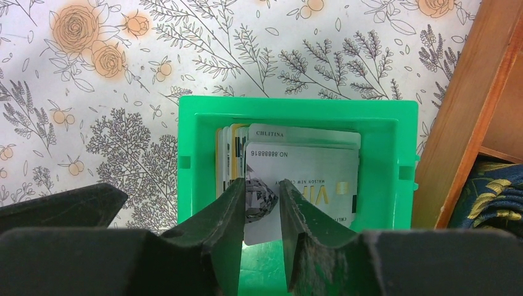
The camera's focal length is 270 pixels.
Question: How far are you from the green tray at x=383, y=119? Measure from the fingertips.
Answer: 72 millimetres.

